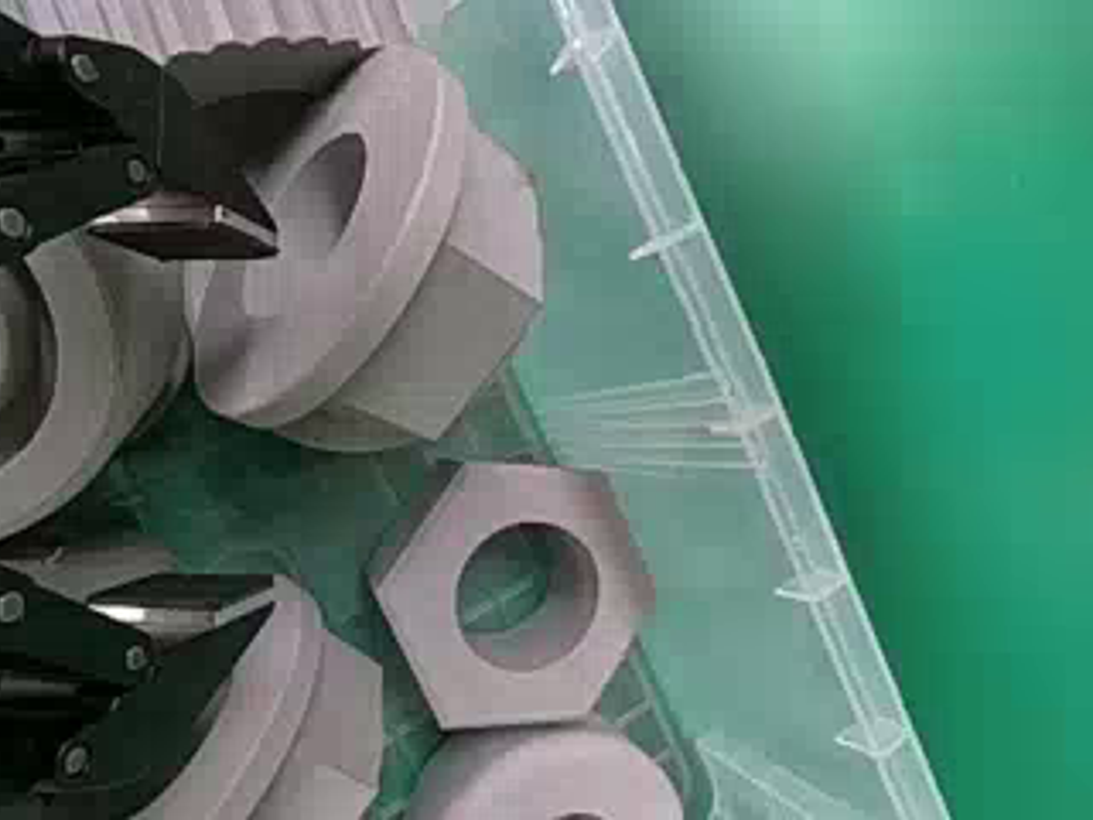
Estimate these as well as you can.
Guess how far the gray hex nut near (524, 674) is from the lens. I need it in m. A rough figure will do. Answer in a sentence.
The gray hex nut near (524, 674) has a depth from the camera of 0.24 m.
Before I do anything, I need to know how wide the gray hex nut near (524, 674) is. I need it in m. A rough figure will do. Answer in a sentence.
The physical width of the gray hex nut near (524, 674) comes out to 0.09 m.
